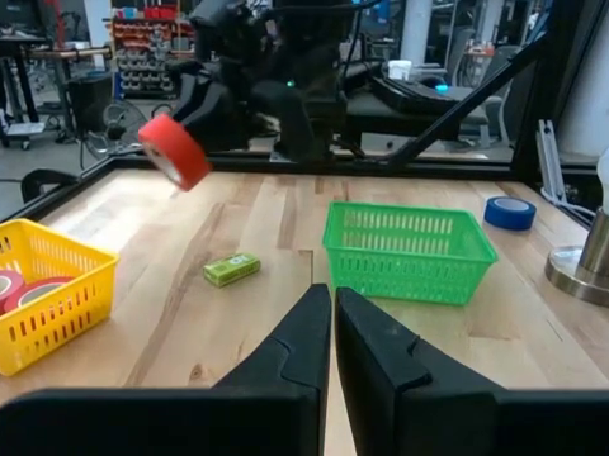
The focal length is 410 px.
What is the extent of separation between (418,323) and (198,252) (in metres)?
0.244

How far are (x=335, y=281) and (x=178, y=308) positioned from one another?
147mm

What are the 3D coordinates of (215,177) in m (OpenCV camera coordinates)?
(-0.151, -0.084, 0.688)

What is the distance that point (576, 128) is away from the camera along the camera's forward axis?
3559 millimetres

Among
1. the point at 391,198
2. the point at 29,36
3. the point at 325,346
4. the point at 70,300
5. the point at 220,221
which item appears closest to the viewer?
the point at 325,346

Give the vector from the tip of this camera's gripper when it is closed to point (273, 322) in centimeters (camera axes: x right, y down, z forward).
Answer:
(-3.4, 6.1, 24.1)

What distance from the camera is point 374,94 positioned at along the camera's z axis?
1.140 meters

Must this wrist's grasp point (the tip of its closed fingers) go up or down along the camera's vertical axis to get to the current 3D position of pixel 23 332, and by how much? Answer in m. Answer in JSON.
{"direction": "down", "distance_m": 0.054}

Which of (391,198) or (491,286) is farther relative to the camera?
(391,198)

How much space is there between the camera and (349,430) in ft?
0.844

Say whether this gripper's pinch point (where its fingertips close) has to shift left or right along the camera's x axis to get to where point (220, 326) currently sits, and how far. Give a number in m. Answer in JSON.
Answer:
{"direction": "left", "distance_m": 0.078}

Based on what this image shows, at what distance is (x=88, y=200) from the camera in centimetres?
57.9

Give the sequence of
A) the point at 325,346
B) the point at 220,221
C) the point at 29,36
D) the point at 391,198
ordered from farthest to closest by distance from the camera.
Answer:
the point at 29,36
the point at 391,198
the point at 220,221
the point at 325,346

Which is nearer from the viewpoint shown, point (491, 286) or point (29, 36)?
point (491, 286)

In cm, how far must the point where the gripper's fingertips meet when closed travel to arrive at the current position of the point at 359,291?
29.4

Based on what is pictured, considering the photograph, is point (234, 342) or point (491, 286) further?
point (491, 286)

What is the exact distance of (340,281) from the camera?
1.293 ft

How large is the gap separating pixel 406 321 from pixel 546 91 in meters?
0.528

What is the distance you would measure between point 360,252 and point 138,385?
0.209m

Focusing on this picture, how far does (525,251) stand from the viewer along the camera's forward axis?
0.498 metres

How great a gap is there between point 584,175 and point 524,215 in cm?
26.6

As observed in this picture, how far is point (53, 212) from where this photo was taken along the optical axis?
0.538 meters

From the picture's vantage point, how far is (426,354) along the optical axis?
0.069 m

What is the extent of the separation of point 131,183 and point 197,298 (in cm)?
35.6

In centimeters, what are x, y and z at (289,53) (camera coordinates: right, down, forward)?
(-1.2, -14.5, 34.2)

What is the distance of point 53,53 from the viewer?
2.918 meters

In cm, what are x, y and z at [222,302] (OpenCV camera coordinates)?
(-7.5, 6.8, 37.2)
